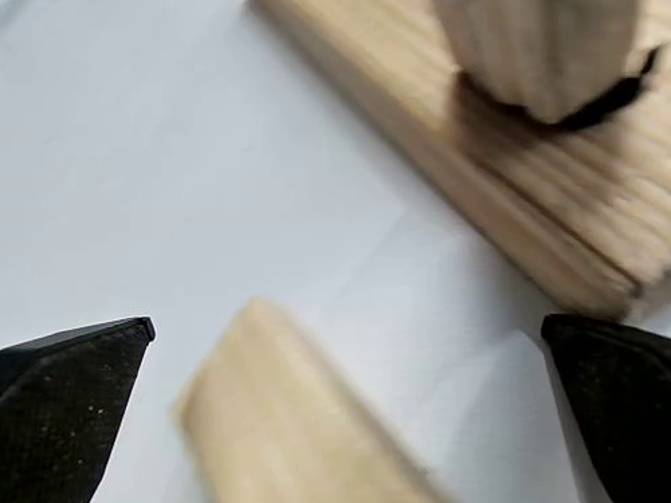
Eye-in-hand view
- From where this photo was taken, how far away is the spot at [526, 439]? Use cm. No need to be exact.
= 8
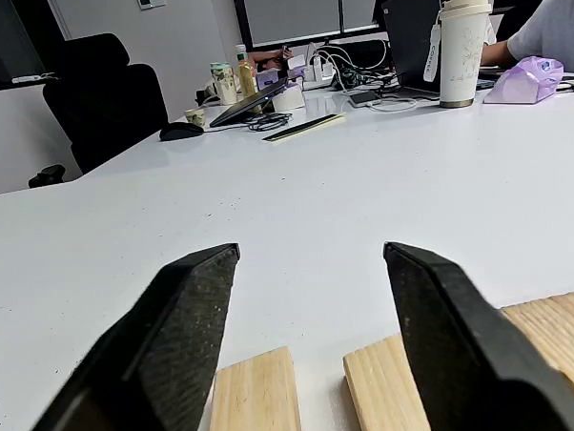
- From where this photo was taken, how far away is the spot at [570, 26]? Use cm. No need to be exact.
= 75
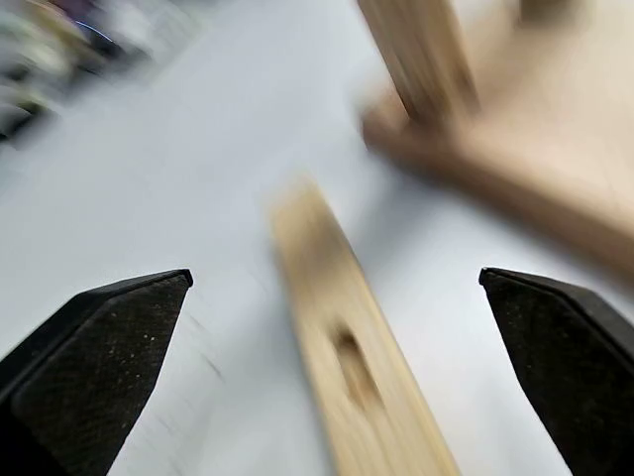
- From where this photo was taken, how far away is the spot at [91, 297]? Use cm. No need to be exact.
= 6
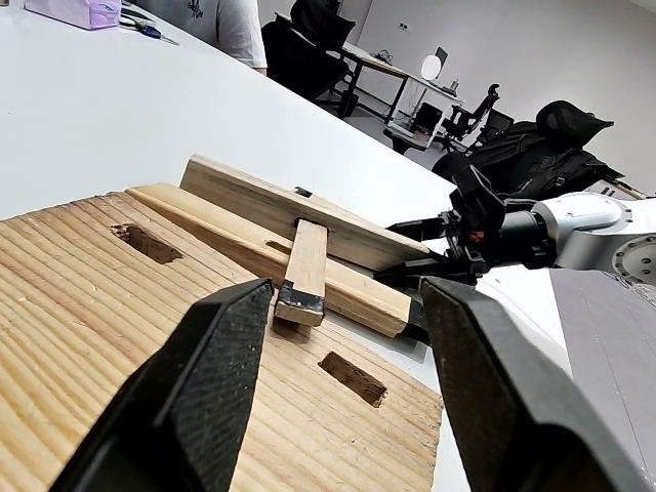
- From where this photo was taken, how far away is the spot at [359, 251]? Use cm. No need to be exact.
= 28
